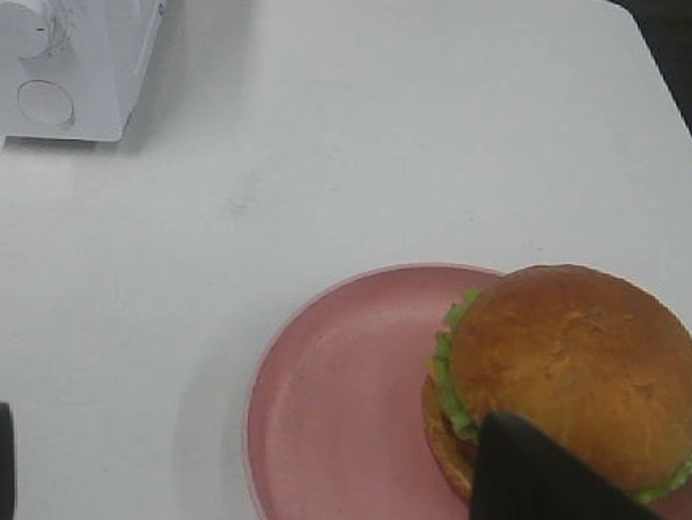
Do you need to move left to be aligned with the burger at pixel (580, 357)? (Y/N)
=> N
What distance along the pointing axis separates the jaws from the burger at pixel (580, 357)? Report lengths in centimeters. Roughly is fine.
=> 15 centimeters
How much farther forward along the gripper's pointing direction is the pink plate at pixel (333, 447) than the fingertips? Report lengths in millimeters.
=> 222 millimeters
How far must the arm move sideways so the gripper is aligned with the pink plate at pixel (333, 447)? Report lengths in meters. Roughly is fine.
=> right by 0.04 meters
